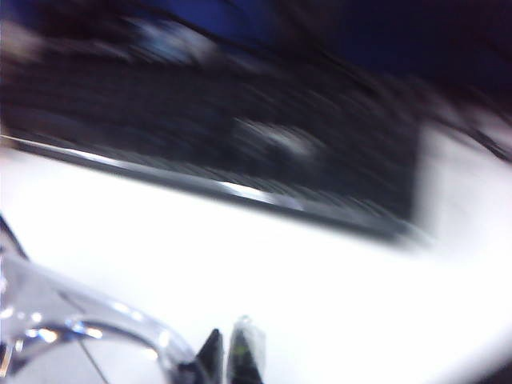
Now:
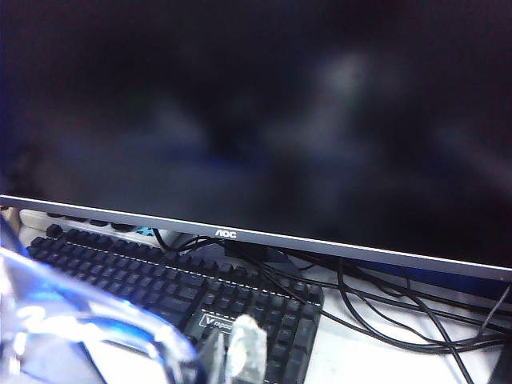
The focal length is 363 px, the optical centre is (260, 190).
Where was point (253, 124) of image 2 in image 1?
out of view
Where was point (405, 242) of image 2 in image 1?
out of view
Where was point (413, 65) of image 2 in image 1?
out of view
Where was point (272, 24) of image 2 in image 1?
out of view
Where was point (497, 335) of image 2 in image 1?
out of view
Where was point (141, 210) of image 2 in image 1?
out of view
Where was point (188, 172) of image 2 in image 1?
out of view
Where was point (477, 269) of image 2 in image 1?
out of view
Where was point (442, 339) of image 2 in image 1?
out of view
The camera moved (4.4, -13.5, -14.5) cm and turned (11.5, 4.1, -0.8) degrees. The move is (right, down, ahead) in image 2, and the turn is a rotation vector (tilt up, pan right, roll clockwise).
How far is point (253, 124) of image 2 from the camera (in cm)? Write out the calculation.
In image 1: out of view, so can't triangulate
Depth ~ 33.7 cm
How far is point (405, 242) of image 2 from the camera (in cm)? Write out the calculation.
In image 1: out of view, so can't triangulate
Depth ~ 36.3 cm
